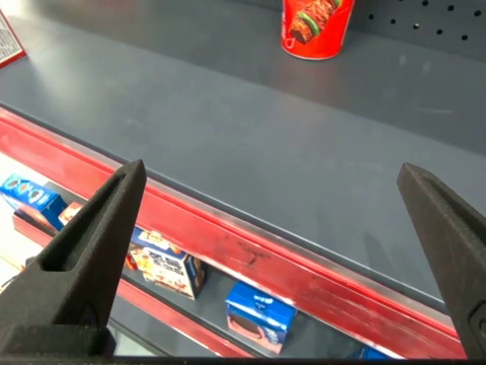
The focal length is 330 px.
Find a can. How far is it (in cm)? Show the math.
Position in the image: (314, 18)
Endpoints: (281, 29), (345, 29)
Span in pixels = 345 - 281 = 64 px
Real span ≈ 6.2 cm
Depth = focal length * real span / span in pixels = 330 * 6.2 / 64 = 32.0 cm
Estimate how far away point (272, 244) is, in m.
0.217
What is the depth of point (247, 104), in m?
0.299
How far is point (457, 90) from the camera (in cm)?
31.7
